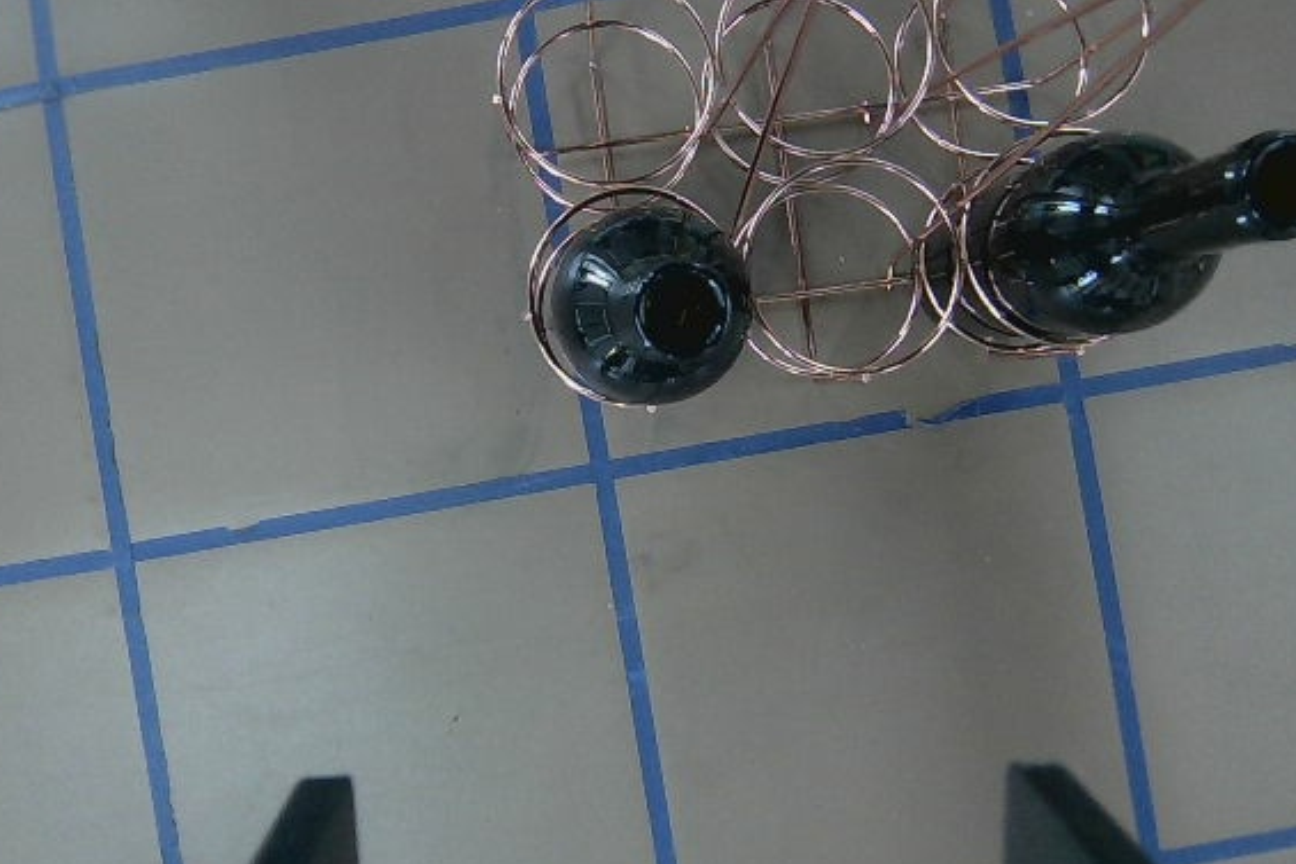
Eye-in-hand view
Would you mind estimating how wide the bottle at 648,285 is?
7 centimetres
